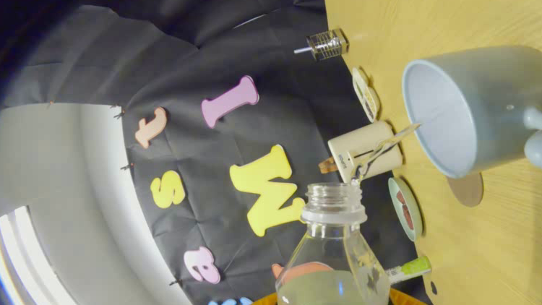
- Tell me the distance from the viewpoint to point (505, 186).
- 0.151 m.
- Measure point (295, 225) to point (505, 186), straight line.
- That's roughly 0.805 m.
- what is the distance from camera to point (295, 225) minus the distance to the round brown disc near (465, 188)
- Looks like 0.630 m.
- Determine whether point (149, 241) is located at a distance greater than 3 m from the camera.
- no
- I need the actual distance from point (371, 131) to the cup near (486, 109), not the on-screen one.
- It's about 0.440 m.
- Where along the depth axis is point (144, 215), counting from the camera?
- 1.282 m.
- Which is the more distant of the cup near (486, 109) and point (371, 131)?
- Point (371, 131), by depth.
- farther from camera: point (494, 129) or point (532, 202)?
- I'd go with point (532, 202).
